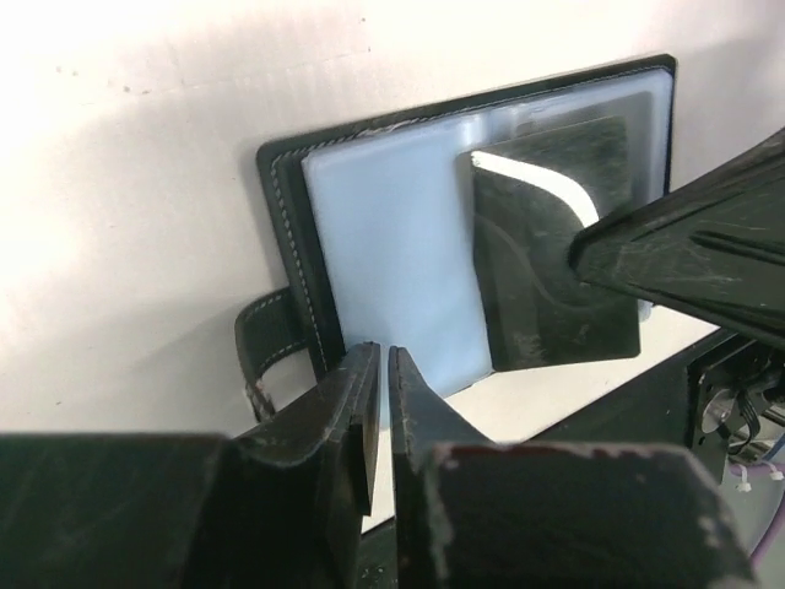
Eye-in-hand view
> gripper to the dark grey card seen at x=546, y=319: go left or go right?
Right
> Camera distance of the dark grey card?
6.9 in
